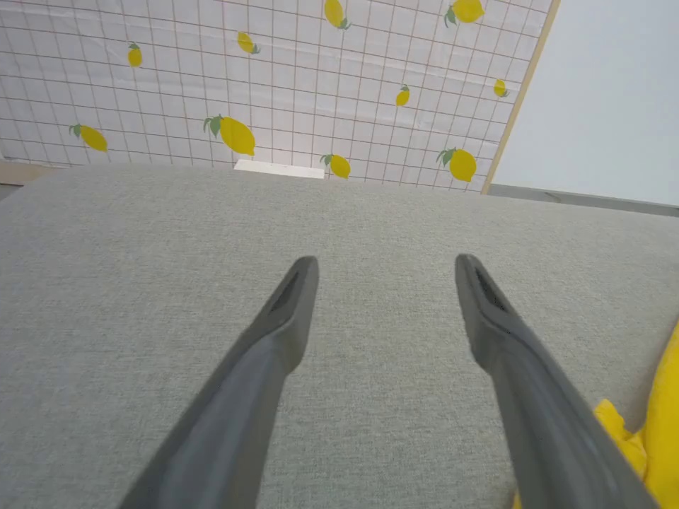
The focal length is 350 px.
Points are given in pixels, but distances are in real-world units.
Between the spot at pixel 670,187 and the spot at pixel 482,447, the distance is 63.6 inches.
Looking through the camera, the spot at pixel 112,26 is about 28.2 inches away.
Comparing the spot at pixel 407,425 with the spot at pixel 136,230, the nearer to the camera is the spot at pixel 407,425.
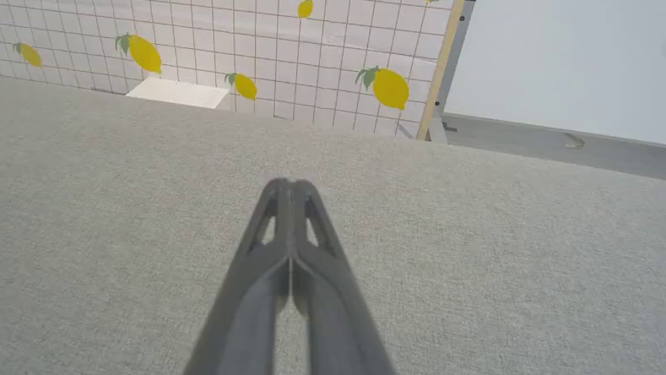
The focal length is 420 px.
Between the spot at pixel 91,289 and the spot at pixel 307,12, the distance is 29.5 inches.
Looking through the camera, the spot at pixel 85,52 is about 37.9 inches away.
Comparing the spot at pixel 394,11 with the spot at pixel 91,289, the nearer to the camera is the spot at pixel 91,289.
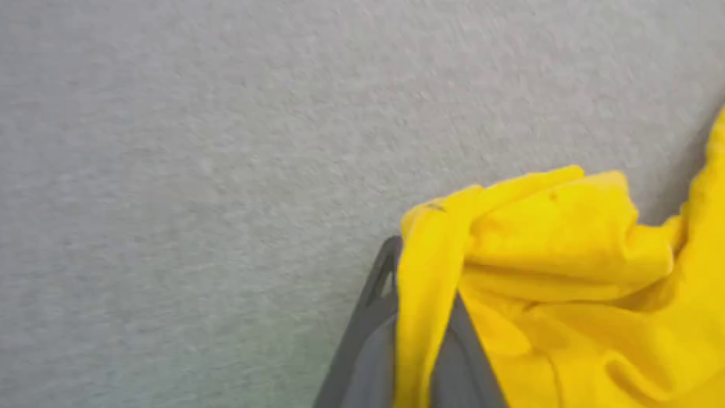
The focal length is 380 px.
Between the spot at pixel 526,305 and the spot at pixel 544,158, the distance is 2.6 inches.
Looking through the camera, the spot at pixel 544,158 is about 6.0 inches away.
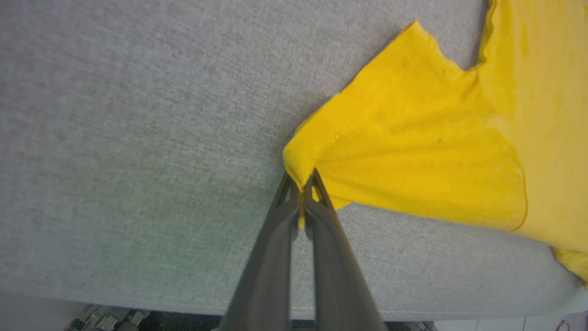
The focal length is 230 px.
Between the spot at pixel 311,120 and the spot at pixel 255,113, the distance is 1.0 inches.
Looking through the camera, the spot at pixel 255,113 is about 3.9 inches away.
